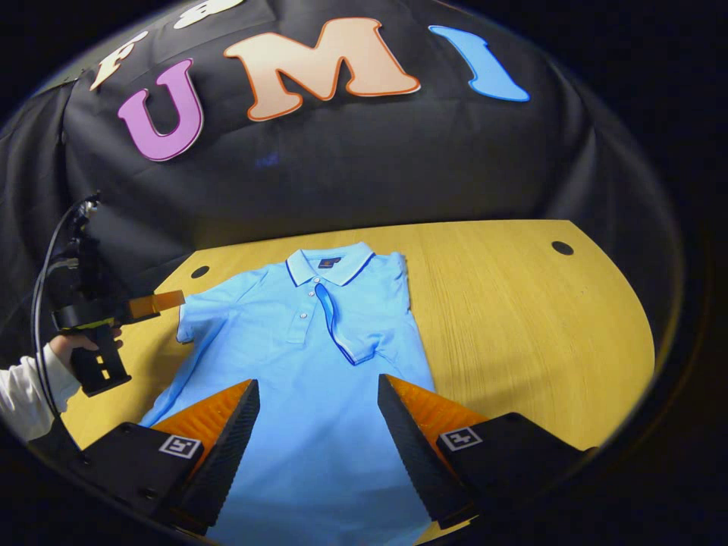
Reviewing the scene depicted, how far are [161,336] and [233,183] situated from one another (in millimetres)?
406

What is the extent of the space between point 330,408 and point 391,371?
0.080 metres

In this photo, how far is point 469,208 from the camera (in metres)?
0.509

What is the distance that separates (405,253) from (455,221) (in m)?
0.185

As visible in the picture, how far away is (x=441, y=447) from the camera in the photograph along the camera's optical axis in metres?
0.066

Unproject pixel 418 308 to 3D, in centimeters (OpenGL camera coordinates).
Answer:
(7.5, -5.3, -32.3)

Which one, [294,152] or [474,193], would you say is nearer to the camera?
[294,152]

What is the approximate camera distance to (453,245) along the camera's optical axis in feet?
1.442

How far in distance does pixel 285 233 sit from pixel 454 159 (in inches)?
17.19

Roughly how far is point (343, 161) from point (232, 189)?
0.265 m

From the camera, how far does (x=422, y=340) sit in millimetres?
277

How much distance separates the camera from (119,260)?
0.489 meters

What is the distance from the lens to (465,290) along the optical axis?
13.28 inches

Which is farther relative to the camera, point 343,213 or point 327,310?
point 343,213

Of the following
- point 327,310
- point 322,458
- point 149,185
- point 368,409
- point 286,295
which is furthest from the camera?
point 149,185

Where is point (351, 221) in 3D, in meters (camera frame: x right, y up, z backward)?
(-0.025, 0.133, -0.538)

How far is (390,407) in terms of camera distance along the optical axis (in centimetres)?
11.9

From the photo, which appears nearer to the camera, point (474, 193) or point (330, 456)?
point (330, 456)

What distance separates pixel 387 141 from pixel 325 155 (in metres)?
0.128

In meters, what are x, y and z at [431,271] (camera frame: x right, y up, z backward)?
(0.110, 0.004, -0.385)

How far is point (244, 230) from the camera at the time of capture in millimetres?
551

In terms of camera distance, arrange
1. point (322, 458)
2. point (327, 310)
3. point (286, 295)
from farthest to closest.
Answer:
point (286, 295) > point (327, 310) > point (322, 458)

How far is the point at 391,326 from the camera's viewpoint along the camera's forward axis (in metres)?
0.291
